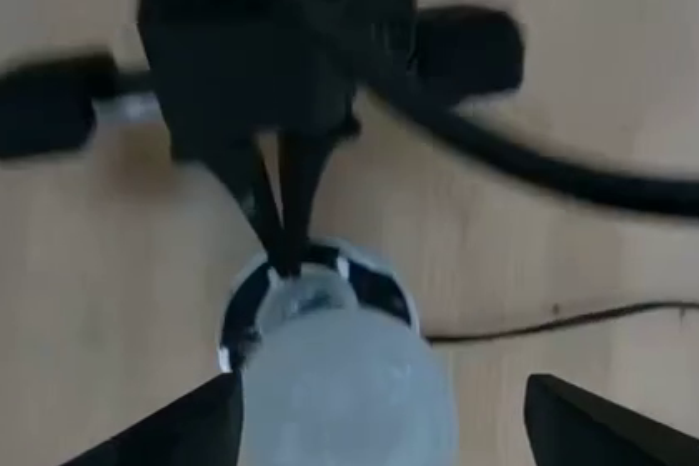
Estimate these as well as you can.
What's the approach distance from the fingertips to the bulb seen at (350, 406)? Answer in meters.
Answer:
0.017
